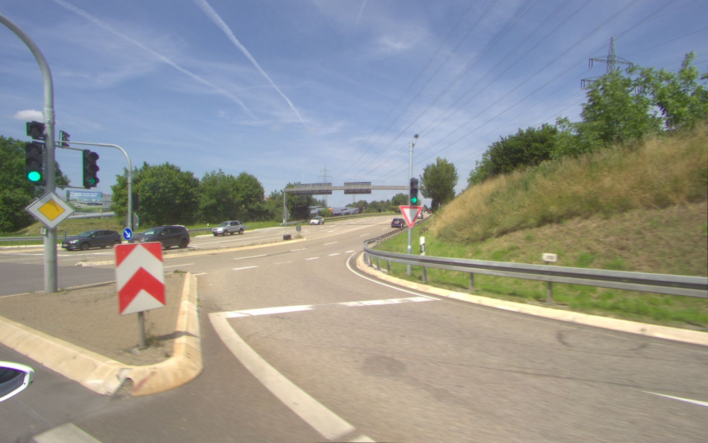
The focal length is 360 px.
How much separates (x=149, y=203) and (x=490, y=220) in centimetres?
4870

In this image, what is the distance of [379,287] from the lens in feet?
35.1

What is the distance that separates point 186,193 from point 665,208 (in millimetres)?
57156

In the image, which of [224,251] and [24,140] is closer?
[224,251]

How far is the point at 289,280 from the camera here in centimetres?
1179

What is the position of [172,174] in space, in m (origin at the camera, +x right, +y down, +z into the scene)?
(-26.37, -7.50, 52.51)

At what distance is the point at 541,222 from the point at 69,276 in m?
16.2

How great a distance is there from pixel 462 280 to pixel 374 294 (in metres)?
2.92

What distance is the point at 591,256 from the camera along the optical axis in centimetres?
950

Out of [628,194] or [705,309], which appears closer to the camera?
[705,309]

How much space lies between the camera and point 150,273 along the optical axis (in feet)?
13.7

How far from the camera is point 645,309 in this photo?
6.63m

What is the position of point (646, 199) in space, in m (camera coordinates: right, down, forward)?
(8.16, -0.76, 10.12)

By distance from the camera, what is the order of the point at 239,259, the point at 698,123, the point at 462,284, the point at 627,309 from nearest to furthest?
the point at 627,309, the point at 462,284, the point at 698,123, the point at 239,259

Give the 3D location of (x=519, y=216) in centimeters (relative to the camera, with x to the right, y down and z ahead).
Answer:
(667, -47, 1462)

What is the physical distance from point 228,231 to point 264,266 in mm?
30445

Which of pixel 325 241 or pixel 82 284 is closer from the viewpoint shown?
pixel 82 284

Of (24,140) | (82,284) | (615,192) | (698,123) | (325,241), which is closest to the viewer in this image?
(82,284)

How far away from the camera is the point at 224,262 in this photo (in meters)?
18.0

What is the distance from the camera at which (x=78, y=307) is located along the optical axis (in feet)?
21.0

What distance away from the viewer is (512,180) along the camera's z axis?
21.4 m

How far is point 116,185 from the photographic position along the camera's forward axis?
5072cm

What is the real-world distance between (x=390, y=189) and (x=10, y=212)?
51.6 metres
